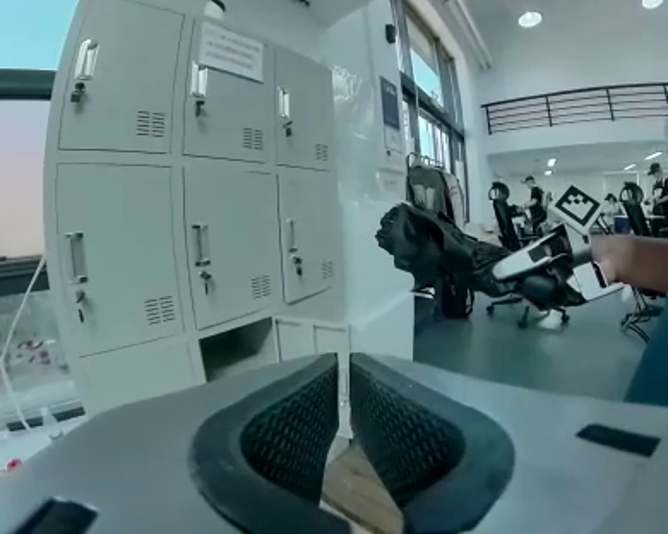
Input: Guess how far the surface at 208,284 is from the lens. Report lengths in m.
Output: 0.679 m or so.
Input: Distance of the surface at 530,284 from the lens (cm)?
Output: I'd say 30.7 cm.
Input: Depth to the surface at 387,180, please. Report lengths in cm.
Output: Roughly 225.3 cm from the viewpoint.
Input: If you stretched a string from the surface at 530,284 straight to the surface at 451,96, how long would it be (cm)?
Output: Just about 607.0 cm.
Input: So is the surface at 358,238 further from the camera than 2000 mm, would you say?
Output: no
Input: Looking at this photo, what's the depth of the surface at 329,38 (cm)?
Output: It's about 149.7 cm away.
